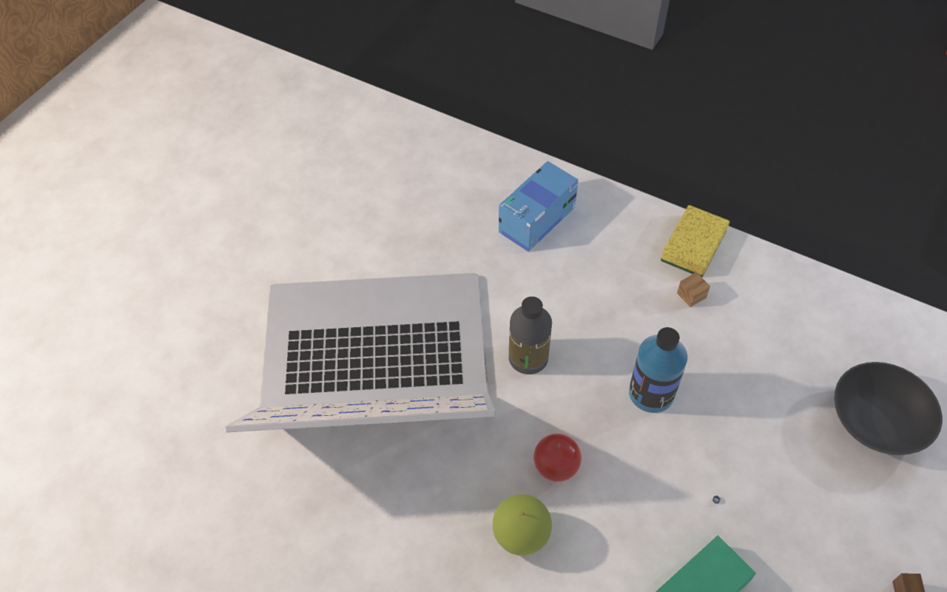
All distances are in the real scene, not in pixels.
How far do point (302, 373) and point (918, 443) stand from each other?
0.888 metres

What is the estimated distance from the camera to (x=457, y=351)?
4.599 ft

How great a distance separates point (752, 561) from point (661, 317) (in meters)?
0.396

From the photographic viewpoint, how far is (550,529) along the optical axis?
3.956 feet

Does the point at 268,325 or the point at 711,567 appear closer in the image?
the point at 711,567

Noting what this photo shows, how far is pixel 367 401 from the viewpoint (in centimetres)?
133.8

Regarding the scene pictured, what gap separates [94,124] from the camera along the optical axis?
1707mm

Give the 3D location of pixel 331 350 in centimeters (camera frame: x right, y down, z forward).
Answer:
(-21.7, 8.3, 140.5)

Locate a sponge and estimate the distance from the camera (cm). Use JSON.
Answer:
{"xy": [695, 240], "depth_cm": 149.8}

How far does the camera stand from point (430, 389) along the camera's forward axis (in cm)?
136.5

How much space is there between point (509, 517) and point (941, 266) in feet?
5.230

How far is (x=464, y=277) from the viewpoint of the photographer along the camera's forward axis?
1482 millimetres

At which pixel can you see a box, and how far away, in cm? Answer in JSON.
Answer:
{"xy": [537, 206], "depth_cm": 148.7}

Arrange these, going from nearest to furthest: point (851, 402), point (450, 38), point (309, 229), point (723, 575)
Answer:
1. point (723, 575)
2. point (851, 402)
3. point (309, 229)
4. point (450, 38)

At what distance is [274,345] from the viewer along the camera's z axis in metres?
1.412

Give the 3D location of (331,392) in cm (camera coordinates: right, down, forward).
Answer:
(-20.9, 14.3, 136.4)

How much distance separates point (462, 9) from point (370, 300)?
167.3 cm

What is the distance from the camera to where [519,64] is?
2717 mm

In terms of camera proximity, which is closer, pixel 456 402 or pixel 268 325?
pixel 456 402
